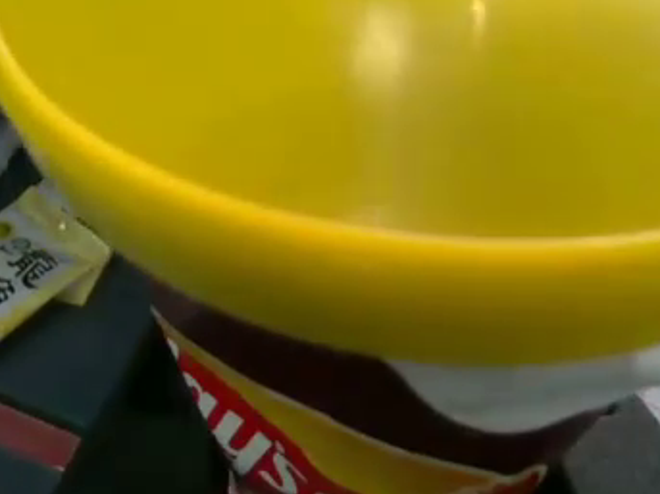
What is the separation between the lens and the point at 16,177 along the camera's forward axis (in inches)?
25.42

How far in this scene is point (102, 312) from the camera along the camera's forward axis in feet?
1.739

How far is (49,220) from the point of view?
57.6 centimetres

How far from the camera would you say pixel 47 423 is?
467mm

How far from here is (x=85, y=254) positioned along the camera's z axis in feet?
1.785

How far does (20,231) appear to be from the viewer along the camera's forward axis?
0.567 metres
